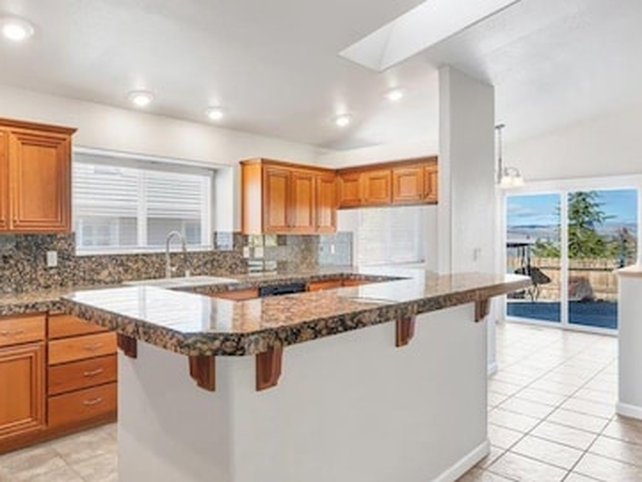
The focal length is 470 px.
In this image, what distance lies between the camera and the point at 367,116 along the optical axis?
4.86m

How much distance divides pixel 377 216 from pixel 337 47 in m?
2.64

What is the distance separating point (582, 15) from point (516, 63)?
642mm

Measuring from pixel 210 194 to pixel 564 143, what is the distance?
4.98 meters

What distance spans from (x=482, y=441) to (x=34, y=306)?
2.89 meters

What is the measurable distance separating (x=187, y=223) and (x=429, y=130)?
3012 millimetres

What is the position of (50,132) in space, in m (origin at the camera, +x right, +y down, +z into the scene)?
(-1.94, -0.78, 3.13)

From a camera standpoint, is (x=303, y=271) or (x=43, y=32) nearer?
(x=43, y=32)

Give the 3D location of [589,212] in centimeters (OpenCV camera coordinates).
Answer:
(361, -41, 671)

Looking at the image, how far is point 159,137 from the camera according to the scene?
13.6ft

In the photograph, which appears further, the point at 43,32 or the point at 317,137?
the point at 317,137

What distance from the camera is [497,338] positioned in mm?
6395

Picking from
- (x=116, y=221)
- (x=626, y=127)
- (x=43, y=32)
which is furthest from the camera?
(x=626, y=127)

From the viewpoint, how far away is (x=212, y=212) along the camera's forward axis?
483 centimetres

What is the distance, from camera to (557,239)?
6960mm

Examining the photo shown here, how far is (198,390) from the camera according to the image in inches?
63.7

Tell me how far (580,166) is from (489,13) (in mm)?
4385

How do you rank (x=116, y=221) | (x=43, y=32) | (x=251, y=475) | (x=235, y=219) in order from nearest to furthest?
1. (x=251, y=475)
2. (x=43, y=32)
3. (x=116, y=221)
4. (x=235, y=219)

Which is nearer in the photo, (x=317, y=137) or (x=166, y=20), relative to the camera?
(x=166, y=20)

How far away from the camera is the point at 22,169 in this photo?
3.00 m

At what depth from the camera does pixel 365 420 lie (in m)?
2.04

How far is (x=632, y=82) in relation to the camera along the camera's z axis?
16.1 feet

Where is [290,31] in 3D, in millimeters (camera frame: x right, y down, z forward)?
(-206, -1350, 2930)
